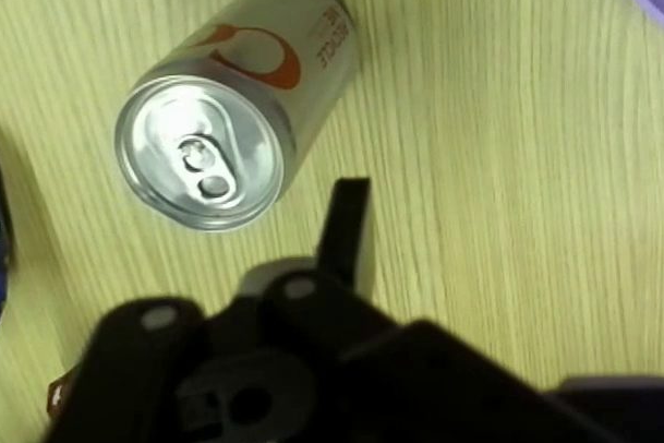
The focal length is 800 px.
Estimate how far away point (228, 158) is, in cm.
24.2
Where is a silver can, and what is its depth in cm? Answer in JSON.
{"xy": [225, 111], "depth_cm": 23.4}
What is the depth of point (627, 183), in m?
0.348
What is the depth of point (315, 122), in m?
0.268
